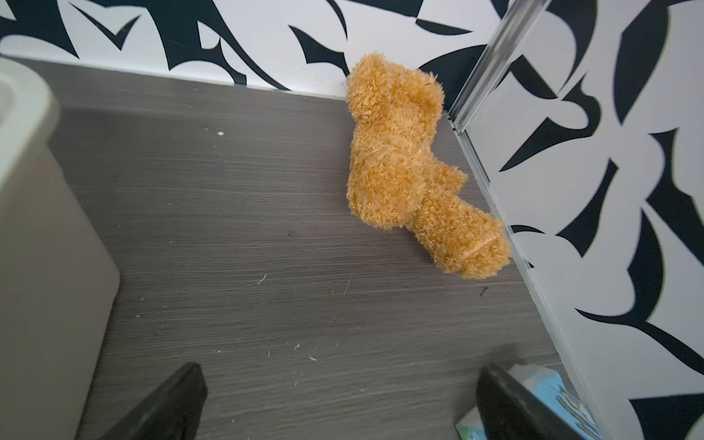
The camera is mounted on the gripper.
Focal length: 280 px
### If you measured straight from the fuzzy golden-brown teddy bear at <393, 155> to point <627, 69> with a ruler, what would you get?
12.8 inches

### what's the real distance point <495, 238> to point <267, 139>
12.5 inches

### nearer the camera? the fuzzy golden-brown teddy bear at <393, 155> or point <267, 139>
The fuzzy golden-brown teddy bear at <393, 155>

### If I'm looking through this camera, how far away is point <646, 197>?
12.4 inches

